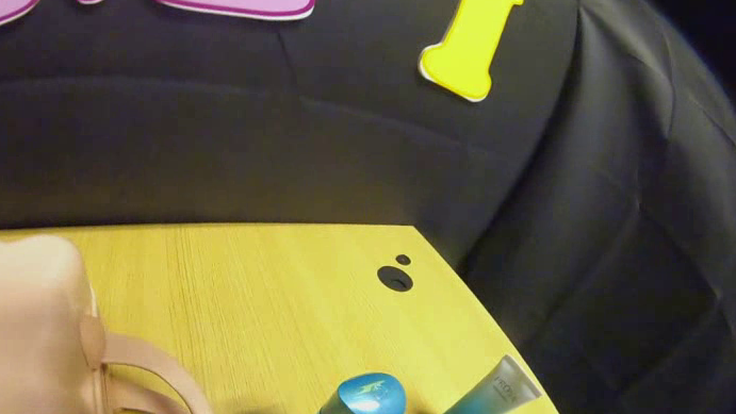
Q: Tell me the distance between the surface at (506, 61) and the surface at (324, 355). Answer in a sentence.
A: My estimate is 0.534m.
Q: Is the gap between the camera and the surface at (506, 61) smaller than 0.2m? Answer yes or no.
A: No.
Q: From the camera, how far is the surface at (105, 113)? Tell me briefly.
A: Roughly 0.259m from the viewpoint.
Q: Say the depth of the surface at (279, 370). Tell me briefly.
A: Estimated at 0.278m.
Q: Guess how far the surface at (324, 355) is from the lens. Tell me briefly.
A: 0.315m from the camera.
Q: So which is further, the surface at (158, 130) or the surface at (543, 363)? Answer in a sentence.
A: That's the surface at (543, 363).
